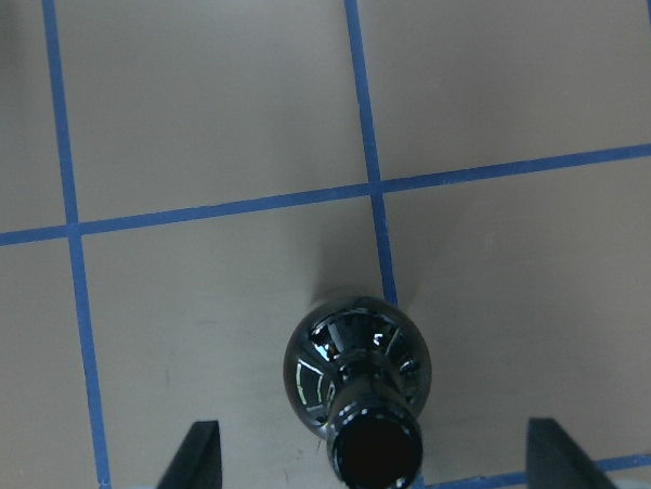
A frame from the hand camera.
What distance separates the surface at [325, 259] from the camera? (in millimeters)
394 mm
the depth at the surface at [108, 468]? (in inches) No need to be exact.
15 in
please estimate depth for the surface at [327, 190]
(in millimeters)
396 mm
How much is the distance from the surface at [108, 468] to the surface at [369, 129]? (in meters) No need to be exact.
0.34 m
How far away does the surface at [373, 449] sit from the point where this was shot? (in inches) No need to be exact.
7 in
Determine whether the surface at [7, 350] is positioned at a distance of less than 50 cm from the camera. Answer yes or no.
Yes
